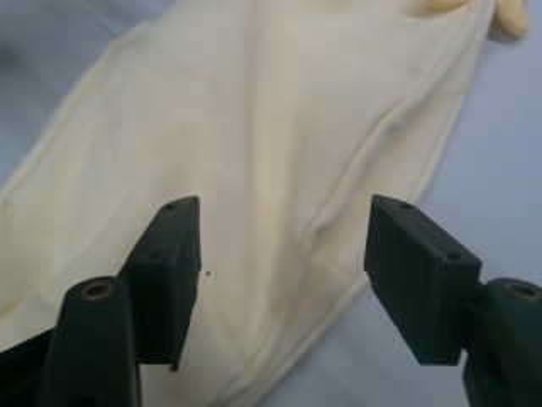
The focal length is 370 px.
depth reading for the spot at (156,253):
7.2 centimeters
distant one of the spot at (304,372), the spot at (508,138):
The spot at (508,138)
camera-to-spot at (486,212) distance:
16.4 centimeters
front-most of the spot at (161,189), the spot at (317,379):
The spot at (317,379)
distance from the spot at (508,138) to the spot at (304,372):
14.4 centimeters
range to the spot at (534,302):
6.4 centimeters
true distance the spot at (161,189) to the spot at (486,212):
14.1 centimeters
